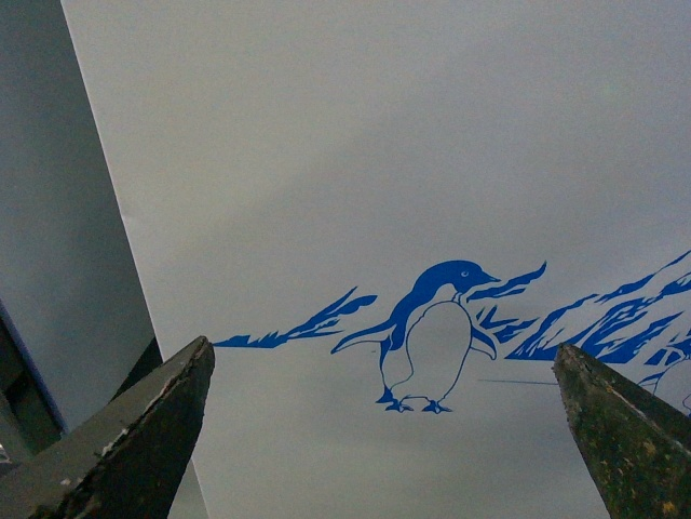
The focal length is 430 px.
Guess how far the penguin decal located at x=428, y=337 is from the lens.
[A] 13.6 cm [B] 27.3 cm
[B]
On which side, left or right, of the fingers is the penguin decal located at x=428, y=337?
[A] right [B] left
[A]
